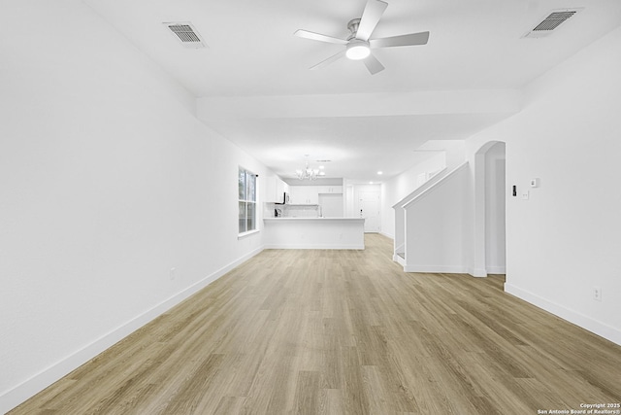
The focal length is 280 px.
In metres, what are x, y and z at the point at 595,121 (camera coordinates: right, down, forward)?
(2.63, -0.79, 2.54)

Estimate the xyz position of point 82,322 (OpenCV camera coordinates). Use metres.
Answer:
(-1.63, 0.82, 1.98)

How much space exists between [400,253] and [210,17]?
545 cm

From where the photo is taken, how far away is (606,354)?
2.10m

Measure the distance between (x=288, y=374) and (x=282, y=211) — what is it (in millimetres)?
9094

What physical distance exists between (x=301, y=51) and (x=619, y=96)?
2788mm

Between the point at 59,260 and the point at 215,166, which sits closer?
the point at 59,260

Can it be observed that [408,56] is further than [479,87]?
No

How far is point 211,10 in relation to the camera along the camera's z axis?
2.12 meters

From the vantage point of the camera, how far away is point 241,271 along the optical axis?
4996 mm

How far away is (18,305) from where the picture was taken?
157cm

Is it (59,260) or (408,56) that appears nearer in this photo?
(59,260)

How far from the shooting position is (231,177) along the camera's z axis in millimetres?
5145

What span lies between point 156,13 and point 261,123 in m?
1.96

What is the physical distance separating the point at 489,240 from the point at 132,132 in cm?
548

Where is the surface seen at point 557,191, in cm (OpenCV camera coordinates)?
(265, -17, 295)

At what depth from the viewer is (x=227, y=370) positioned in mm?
1882

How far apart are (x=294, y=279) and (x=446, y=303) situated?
2.21 meters

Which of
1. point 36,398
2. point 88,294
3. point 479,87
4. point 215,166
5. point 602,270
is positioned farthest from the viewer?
point 215,166

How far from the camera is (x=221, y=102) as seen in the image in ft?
12.4

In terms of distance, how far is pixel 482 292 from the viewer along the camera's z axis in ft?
12.3

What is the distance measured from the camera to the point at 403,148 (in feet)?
18.9

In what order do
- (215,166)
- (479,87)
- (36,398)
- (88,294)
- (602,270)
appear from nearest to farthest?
(36,398) < (88,294) < (602,270) < (479,87) < (215,166)
